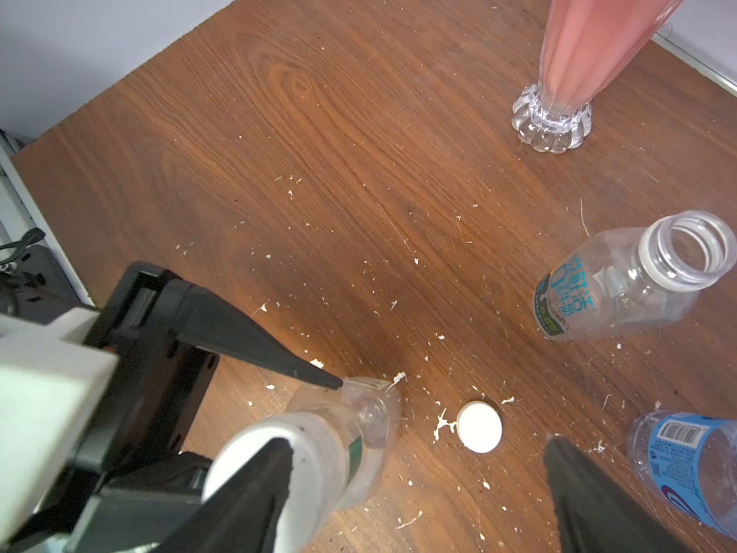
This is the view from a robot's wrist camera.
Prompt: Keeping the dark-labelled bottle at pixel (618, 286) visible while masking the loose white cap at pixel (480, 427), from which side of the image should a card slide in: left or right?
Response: Left.

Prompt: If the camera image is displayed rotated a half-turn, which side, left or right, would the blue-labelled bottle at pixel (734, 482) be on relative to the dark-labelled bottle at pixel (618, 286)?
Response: Left.

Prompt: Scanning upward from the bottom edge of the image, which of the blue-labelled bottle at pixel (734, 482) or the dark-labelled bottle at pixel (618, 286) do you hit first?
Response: The blue-labelled bottle.

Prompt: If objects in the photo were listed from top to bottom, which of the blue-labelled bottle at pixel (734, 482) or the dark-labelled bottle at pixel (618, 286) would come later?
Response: The blue-labelled bottle.

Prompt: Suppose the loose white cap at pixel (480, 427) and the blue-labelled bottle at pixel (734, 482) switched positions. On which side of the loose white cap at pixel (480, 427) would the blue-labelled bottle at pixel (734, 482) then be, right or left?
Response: Left.

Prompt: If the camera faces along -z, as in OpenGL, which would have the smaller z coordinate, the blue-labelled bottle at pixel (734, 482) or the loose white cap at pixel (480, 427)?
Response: The loose white cap.

